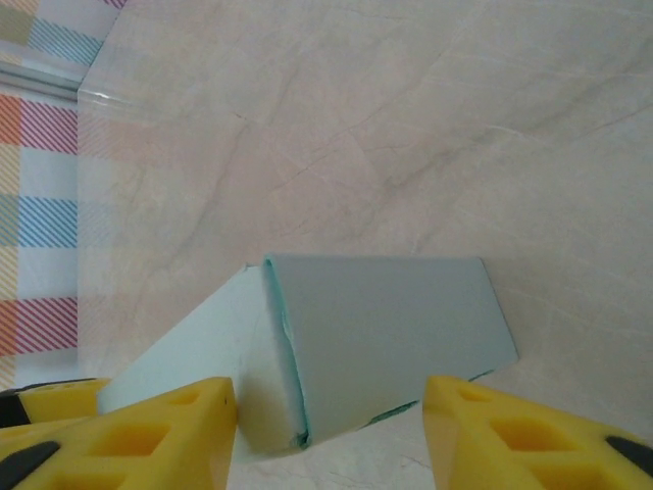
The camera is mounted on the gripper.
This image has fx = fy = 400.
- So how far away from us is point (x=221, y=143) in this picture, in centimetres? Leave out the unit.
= 31.1
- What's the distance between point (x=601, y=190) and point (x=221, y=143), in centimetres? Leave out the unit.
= 25.6
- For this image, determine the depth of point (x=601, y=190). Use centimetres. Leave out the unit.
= 12.8
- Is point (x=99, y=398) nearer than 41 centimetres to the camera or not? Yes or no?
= yes
